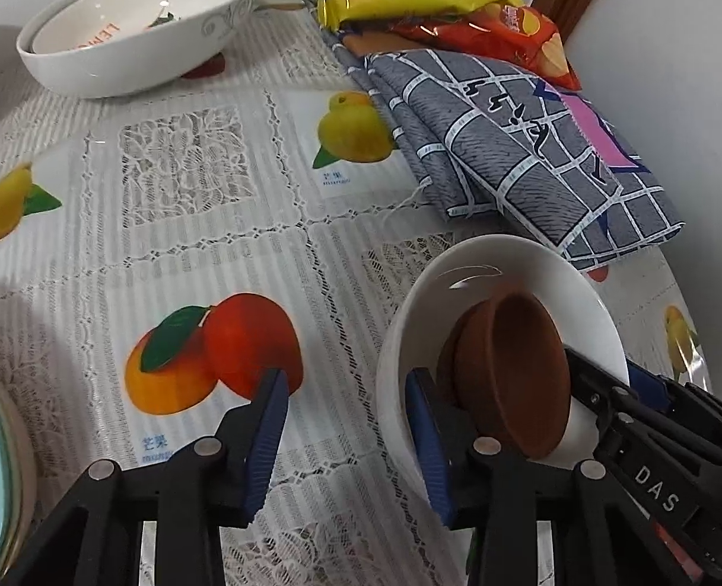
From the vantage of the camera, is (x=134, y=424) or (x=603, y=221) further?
(x=603, y=221)

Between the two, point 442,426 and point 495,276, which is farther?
point 495,276

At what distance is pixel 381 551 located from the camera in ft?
0.442

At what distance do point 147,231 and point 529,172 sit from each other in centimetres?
19.8

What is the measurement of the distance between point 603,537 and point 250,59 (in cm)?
33.3

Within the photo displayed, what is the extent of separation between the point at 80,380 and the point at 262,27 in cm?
32.3

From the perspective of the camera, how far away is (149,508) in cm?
6.0

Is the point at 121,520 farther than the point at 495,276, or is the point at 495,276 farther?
the point at 495,276

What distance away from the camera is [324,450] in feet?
0.487

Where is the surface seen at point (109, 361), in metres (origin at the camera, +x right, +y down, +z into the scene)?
(-0.115, 0.032, 0.136)

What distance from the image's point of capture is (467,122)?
0.586 ft

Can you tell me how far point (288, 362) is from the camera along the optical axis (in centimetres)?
16.0

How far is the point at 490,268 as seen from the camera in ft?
0.491

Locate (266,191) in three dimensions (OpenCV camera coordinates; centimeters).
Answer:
(-5.2, -5.6, 19.3)

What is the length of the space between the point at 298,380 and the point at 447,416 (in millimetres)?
85

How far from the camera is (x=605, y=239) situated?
0.760ft

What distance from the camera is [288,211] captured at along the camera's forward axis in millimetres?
191
